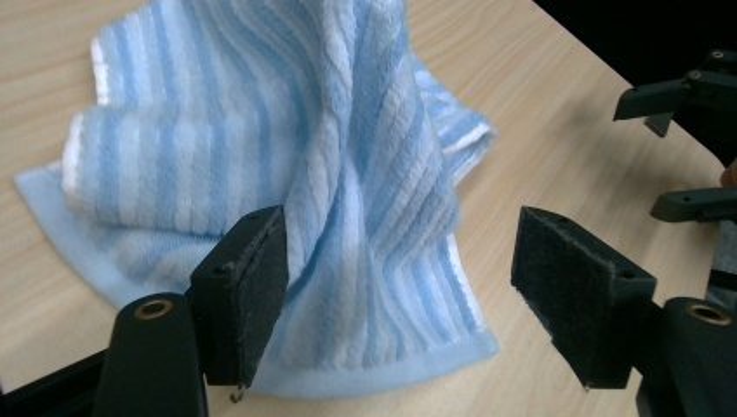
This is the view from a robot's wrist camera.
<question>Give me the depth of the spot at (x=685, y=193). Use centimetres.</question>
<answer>21.2 centimeters.</answer>
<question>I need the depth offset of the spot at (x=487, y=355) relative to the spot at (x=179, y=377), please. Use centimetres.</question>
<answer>13.9 centimeters.</answer>
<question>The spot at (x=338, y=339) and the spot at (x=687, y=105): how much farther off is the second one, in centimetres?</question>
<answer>10.7 centimeters.</answer>
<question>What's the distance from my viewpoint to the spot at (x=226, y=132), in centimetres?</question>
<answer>15.5 centimeters.</answer>
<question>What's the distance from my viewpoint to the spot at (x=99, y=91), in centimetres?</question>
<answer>17.5 centimeters.</answer>
